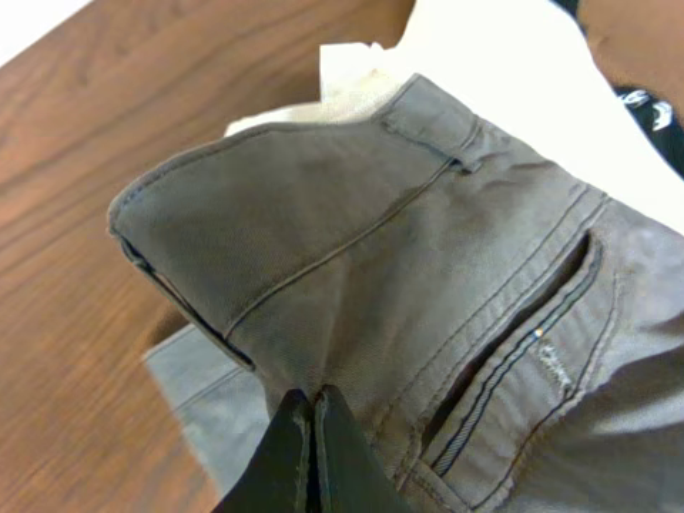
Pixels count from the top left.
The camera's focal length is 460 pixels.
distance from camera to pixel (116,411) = 26.4 cm.
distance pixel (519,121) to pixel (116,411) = 30.5 cm.
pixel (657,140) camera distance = 30.3 cm.
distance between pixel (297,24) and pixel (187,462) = 29.4 cm.
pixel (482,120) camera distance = 29.4 cm.
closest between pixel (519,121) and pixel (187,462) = Pixel (187,462).
